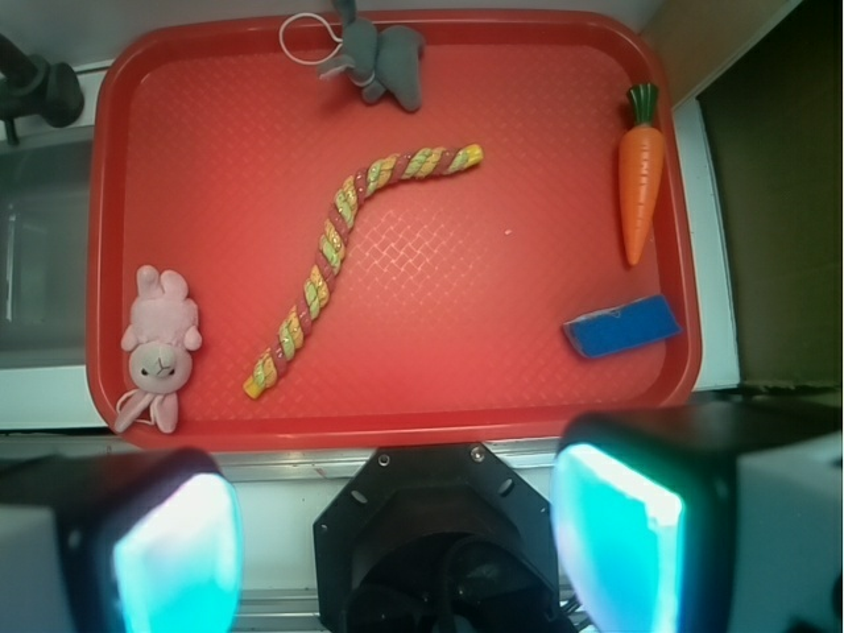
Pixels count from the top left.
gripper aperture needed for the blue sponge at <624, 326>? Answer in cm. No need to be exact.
Around 3 cm across.

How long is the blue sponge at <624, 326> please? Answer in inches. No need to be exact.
Estimated 3 in.

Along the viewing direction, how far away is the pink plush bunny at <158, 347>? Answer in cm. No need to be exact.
27 cm, roughly.

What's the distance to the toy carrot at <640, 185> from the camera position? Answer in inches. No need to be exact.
It's 11 in away.

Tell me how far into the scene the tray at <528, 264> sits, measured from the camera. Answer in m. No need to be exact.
0.30 m.

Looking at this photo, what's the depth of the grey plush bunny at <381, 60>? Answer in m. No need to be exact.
It's 0.28 m away.

